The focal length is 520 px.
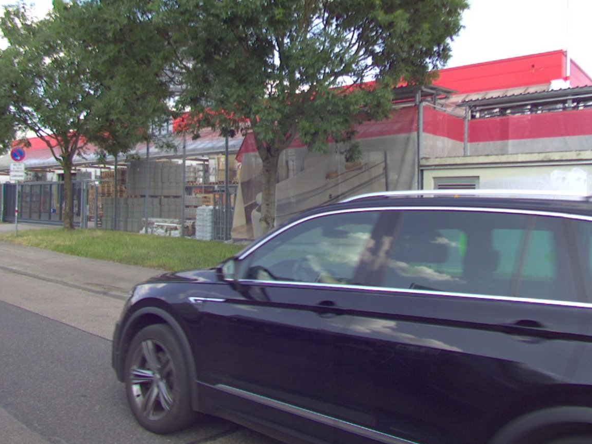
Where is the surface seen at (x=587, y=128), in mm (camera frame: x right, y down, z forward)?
(7776, -2445, 14041)

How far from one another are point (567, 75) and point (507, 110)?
40.6 ft

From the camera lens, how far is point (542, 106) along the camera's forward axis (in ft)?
49.1

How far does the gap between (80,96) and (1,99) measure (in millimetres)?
2590

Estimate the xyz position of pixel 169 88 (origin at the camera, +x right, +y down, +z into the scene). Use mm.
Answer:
(-3311, -3423, 13265)

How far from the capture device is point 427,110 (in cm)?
1398

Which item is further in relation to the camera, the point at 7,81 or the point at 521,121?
the point at 7,81

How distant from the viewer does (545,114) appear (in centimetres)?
1471

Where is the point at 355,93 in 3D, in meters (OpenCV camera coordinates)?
(1.10, -2.28, 9.36)

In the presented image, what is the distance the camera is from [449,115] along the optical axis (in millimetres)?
15056

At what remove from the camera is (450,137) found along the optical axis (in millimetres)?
15040

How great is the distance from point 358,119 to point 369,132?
15.0 ft

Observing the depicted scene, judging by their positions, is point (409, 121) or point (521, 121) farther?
point (521, 121)

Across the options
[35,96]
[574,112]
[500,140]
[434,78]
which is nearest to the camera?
[434,78]

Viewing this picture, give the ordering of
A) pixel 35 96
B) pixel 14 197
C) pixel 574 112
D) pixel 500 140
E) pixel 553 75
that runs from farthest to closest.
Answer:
pixel 14 197 > pixel 553 75 > pixel 35 96 > pixel 500 140 > pixel 574 112

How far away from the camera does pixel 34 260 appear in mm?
13804

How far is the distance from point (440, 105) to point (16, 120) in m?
14.1

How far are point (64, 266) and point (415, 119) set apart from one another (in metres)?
9.74

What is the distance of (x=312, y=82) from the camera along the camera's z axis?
9.37 m

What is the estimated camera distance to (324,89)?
11.2 meters

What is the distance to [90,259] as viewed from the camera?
46.0 ft

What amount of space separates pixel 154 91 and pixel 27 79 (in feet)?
26.9

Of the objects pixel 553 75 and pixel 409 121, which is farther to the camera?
pixel 553 75
